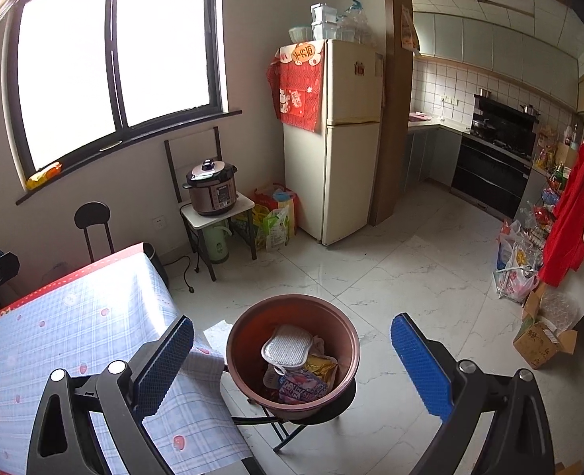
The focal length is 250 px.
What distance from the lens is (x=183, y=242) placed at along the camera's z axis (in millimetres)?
1687

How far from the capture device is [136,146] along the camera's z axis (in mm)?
1156

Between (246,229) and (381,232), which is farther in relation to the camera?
(381,232)

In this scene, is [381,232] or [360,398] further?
[381,232]

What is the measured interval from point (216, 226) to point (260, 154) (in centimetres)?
65.0

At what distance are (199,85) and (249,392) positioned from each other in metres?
1.747

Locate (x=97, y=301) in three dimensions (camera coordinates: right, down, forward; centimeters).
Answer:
(-50.3, 16.1, 46.8)

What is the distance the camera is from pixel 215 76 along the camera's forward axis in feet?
4.473

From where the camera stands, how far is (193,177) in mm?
1198

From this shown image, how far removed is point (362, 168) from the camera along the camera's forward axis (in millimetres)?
1576

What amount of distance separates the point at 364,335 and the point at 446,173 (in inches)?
94.76

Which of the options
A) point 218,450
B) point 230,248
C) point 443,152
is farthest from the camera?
point 443,152

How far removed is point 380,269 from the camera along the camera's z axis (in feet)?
5.161

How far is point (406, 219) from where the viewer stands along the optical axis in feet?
6.796

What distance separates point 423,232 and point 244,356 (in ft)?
6.291

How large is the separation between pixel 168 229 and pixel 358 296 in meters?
1.337

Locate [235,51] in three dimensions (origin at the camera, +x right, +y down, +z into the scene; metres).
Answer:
(-0.360, -1.215, 1.227)

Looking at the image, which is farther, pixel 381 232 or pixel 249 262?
pixel 381 232

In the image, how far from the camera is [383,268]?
1.580 m

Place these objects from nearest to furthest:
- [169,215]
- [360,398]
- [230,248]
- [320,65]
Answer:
[360,398] → [320,65] → [169,215] → [230,248]

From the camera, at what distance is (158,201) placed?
1417mm

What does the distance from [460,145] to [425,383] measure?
10.028ft

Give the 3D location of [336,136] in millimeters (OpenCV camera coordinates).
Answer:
(256, -573, 1297)
